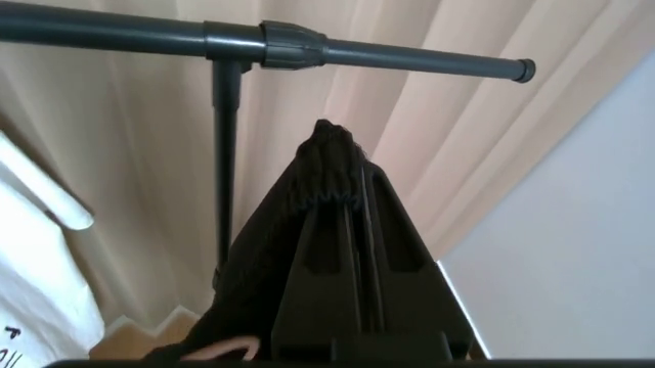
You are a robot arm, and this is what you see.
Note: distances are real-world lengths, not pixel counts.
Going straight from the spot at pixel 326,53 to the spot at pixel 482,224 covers 1191 millimetres.
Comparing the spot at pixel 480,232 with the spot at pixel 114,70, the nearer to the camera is the spot at pixel 114,70.
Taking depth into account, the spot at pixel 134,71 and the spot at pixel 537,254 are 1180 millimetres apart.
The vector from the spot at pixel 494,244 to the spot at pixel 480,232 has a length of 77 millimetres.
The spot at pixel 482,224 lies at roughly 1246 millimetres from the camera.
